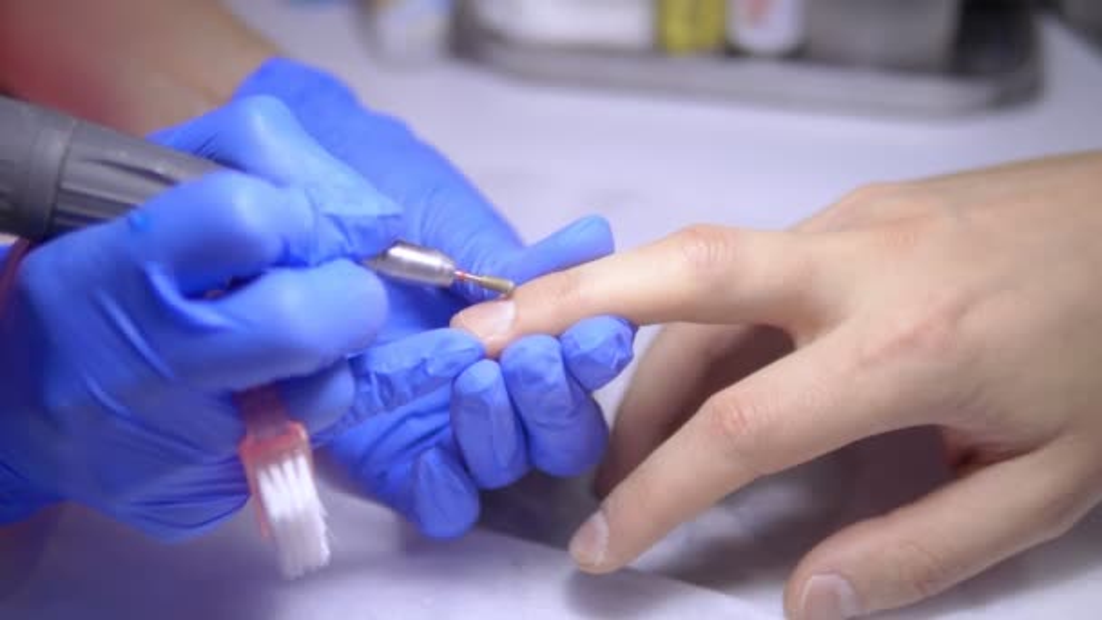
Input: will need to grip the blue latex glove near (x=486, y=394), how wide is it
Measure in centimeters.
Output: 10.6 cm
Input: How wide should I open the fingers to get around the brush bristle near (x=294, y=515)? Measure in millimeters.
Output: 11 mm
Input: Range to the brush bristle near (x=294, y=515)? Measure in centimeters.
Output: 30.8 cm
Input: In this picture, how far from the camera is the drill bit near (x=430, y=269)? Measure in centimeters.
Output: 33.2 cm
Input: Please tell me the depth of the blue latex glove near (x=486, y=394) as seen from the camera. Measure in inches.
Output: 13.0 in
